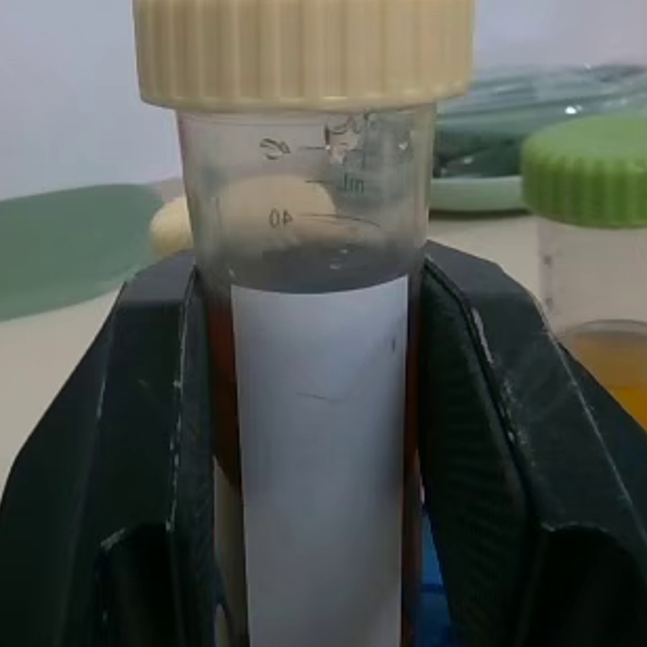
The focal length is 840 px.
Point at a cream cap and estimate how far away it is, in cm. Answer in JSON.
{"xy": [282, 38], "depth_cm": 7.0}
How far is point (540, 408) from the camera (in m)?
0.065
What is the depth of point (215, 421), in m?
0.087
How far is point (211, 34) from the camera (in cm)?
7.3
